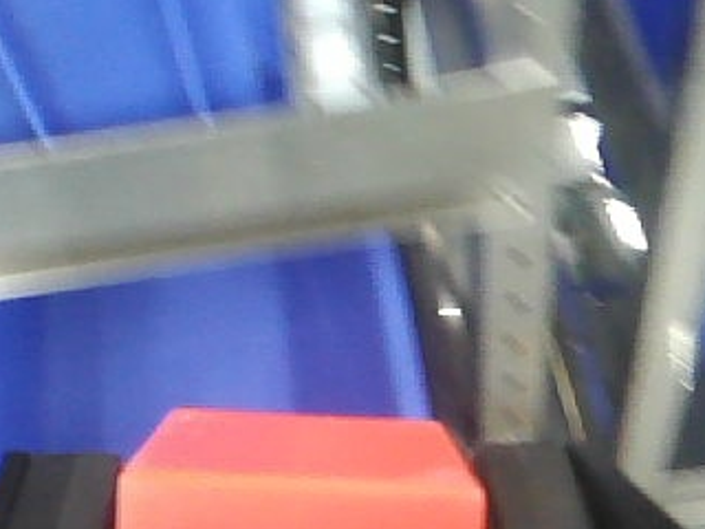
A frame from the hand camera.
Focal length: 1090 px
Input: Where along the depth axis is the shelf rail at (78, 208), counting from the camera?
Output: In camera coordinates, the shelf rail at (78, 208) has a depth of 50.1 cm.
Input: Estimate depth: pixel (287, 349).
Output: The range from the camera to pixel (287, 349) is 101.6 cm.
Input: Estimate, in the real 3D scene, the distance from pixel (91, 322) to pixel (139, 457).
Output: Between pixel (91, 322) and pixel (139, 457), the distance is 96.0 cm.
Input: Estimate depth: pixel (210, 318).
Output: In camera coordinates, pixel (210, 318) has a depth of 103.7 cm.
Input: Which has the larger depth value, pixel (139, 457) or pixel (353, 351)?
Output: From the camera's viewpoint, the farther of pixel (139, 457) and pixel (353, 351) is pixel (353, 351).
Input: Which is farther away in this picture, pixel (1, 245) or pixel (91, 322)?
Output: Of pixel (1, 245) and pixel (91, 322), the one sitting further away is pixel (91, 322).
Input: What's the range from the camera to pixel (302, 397)?
Output: Pixel (302, 397) has a depth from the camera of 98.7 cm.
Input: How far is pixel (210, 318) from the shelf rail at (78, 208)?
Output: distance from pixel (210, 318) to the shelf rail at (78, 208) is roughly 54.2 cm
